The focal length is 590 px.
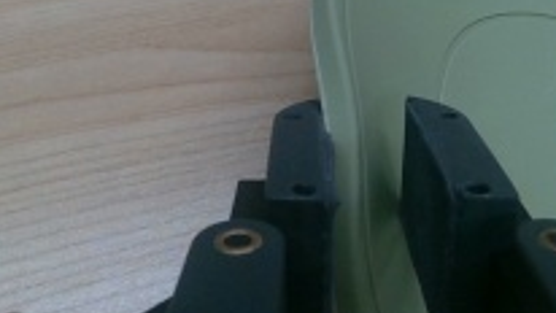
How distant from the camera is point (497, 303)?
79 millimetres

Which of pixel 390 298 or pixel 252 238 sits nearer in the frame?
pixel 252 238

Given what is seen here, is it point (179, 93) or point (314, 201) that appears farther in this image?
point (179, 93)

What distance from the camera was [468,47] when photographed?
158 millimetres

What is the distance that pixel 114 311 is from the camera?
134 mm

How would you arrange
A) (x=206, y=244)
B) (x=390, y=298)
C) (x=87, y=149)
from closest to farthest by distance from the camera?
(x=206, y=244), (x=390, y=298), (x=87, y=149)

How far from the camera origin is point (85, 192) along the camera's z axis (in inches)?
5.70

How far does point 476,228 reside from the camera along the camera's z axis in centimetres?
7.7

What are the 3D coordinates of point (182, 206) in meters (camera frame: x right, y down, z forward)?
(-0.023, 0.012, 0.144)

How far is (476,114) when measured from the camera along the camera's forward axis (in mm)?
146

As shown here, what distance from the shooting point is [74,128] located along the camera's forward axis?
0.152 meters

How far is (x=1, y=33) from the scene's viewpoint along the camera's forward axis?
0.533 ft

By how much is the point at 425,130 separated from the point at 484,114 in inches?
2.39

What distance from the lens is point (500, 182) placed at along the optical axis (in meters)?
0.079

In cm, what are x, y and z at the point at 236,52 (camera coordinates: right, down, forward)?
(-1.1, -2.9, 16.1)

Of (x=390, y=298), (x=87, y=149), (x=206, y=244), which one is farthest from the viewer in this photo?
(x=87, y=149)

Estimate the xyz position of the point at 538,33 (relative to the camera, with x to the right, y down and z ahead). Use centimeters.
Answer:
(7.4, -3.5, 16.1)

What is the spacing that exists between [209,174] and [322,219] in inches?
2.85

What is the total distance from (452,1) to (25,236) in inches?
4.96

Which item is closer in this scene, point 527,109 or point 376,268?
point 376,268

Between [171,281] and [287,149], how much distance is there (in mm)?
60

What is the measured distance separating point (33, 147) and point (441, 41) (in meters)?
0.110
